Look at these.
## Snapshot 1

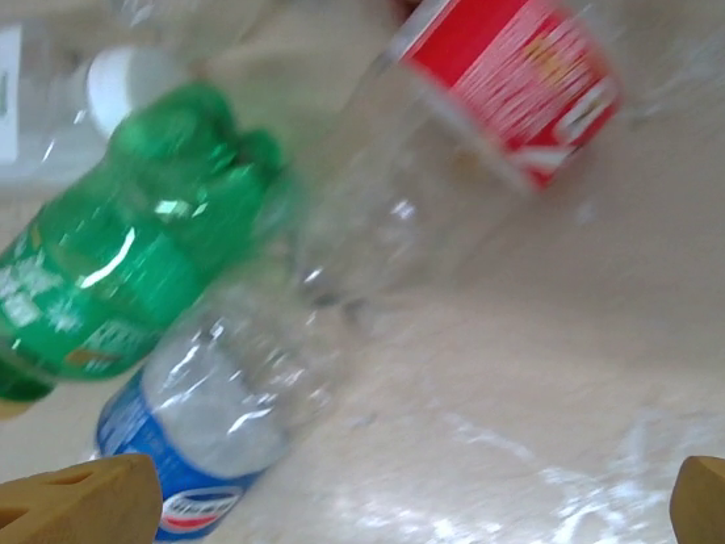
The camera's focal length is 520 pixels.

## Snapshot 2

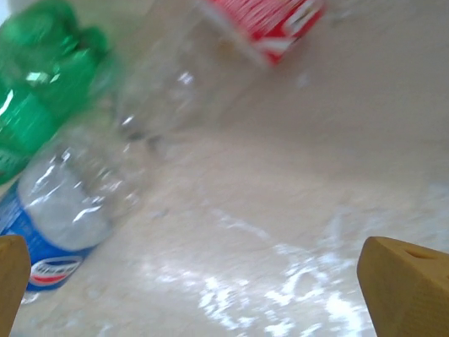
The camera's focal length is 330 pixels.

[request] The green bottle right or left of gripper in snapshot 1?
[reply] left
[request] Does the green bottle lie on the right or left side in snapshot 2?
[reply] left
